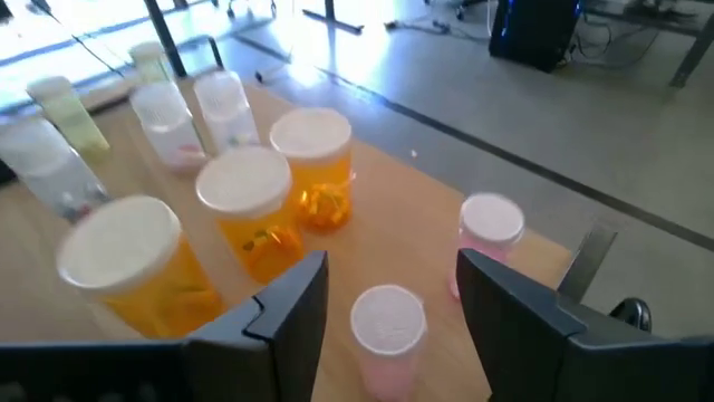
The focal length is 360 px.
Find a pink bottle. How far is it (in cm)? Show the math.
Location: (492, 221)
Edge pixels: (461, 214), (521, 236)
Size in the image = √((521 − 461)² + (236 − 214)²) = 64 px
Physical size ≈ 2.6 cm
Depth = focal length × physical size ÷ size in the image = 360 × 2.6 ÷ 64 = 14.6 cm
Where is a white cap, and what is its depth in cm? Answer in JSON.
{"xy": [117, 247], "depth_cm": 14.4}
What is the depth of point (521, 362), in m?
0.072
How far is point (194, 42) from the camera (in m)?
2.929
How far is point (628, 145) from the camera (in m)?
1.857
